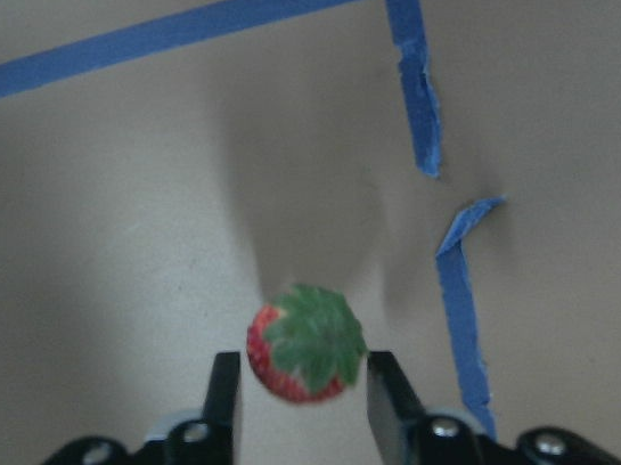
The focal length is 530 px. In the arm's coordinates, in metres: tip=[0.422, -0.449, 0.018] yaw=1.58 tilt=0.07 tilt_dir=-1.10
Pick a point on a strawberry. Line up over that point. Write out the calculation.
Strawberry: pixel (305, 345)
Spot straight below the gripper: (304, 383)
Offset right in the picture: about 0.000 m
Offset up in the picture: about 0.018 m
Picture right, in the arm's axes = (cos(yaw), sin(yaw)) = (cos(1.58), sin(1.58)) = (-0.009, 1.000)
Picture up, in the arm's axes = (-sin(yaw), cos(yaw)) = (-1.000, -0.009)
Move = offset right * picture right + offset up * picture up = 0.000 * (-0.009, 1.000) + 0.018 * (-1.000, -0.009) = (-0.018, 0.000) m
New position = tip + move = (0.422, -0.449) + (-0.018, 0.000) = (0.404, -0.449) m
Length of the move = sqrt((-0.018)^2 + 0.000^2) = 0.018 m
Lined up before moving (within 0.02 m)? 0.018 < 0.02, so yes
